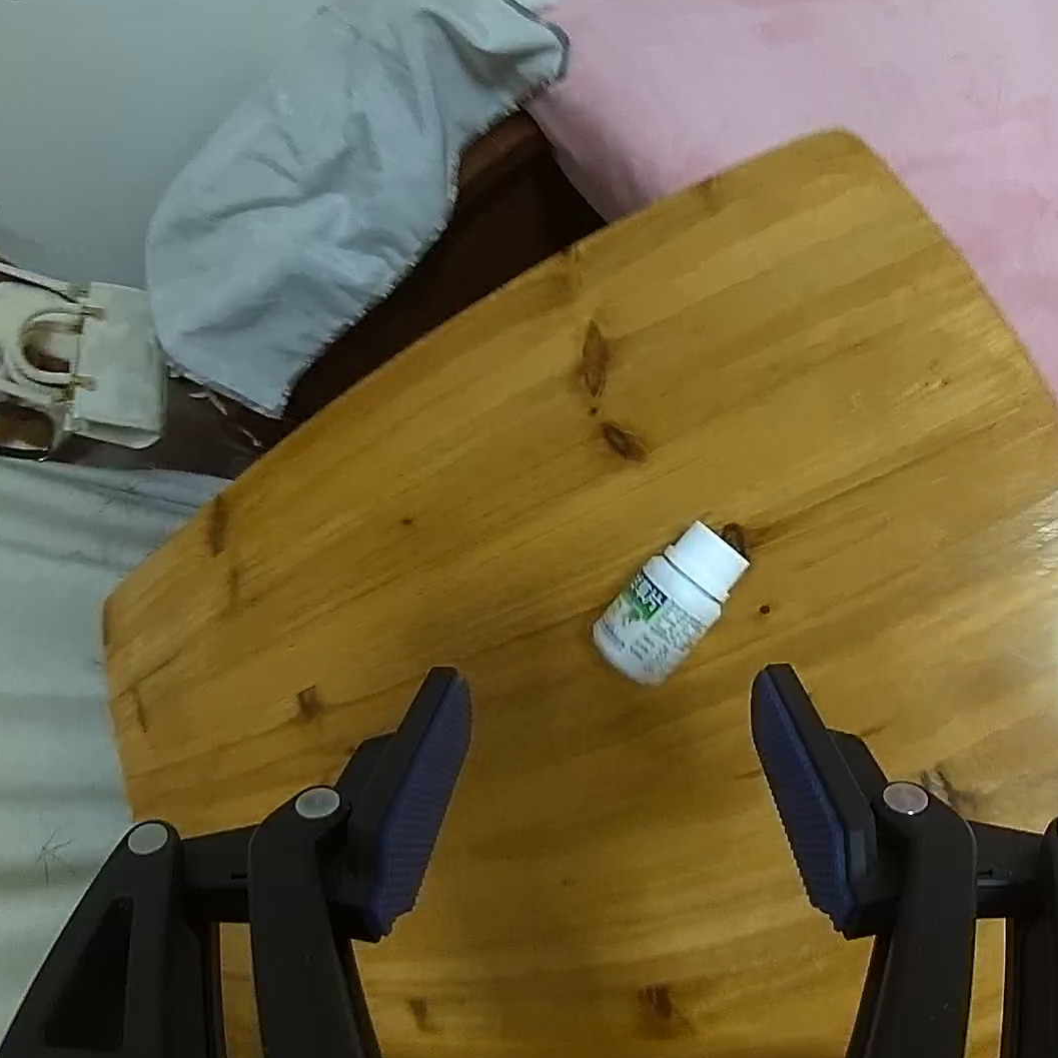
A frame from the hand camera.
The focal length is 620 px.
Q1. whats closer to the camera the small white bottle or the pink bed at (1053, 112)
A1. the small white bottle

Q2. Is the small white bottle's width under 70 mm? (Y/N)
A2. Y

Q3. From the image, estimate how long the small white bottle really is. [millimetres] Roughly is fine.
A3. 57 mm

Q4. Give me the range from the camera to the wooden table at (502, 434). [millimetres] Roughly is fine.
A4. 271 mm

